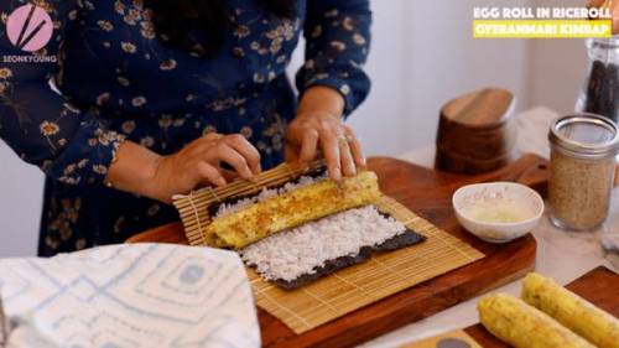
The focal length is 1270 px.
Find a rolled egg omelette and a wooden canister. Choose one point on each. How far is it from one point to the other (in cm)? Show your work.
Rolled egg omelette: pixel (291, 209), depth ≈ 145.5 cm
Wooden canister: pixel (477, 133), depth ≈ 159.9 cm
Gap across the image ≈ 25.0 cm
Depth gap = 159.9 - 145.5 = 14.4 cm
Distance = sqrt(gap across the image^2 + depth gap^2) = sqrt(25.0^2 + 14.4^2) = 28.9 cm
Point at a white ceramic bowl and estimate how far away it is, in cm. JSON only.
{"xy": [498, 209], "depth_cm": 146.5}
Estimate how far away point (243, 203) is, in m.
1.482
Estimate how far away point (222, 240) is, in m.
1.424
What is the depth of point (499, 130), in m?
1.609
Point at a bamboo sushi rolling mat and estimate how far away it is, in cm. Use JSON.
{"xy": [346, 279], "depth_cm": 136.2}
